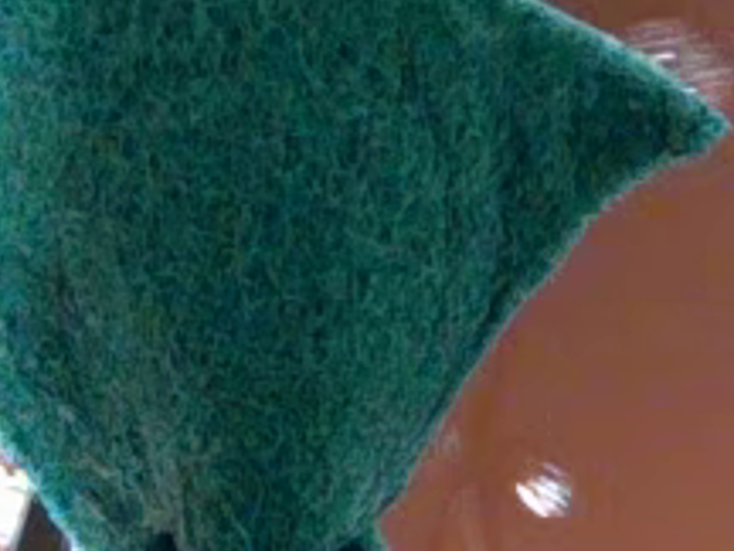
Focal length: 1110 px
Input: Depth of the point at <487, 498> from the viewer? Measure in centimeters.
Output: I'd say 26.7 cm.
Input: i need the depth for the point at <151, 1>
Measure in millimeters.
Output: Around 88 mm.
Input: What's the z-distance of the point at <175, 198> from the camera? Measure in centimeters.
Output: The camera is 8.8 cm from the point at <175, 198>.
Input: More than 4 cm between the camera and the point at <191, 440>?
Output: Yes
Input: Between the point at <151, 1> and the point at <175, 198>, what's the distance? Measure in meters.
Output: It's about 0.016 m.
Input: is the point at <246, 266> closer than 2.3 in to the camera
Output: No
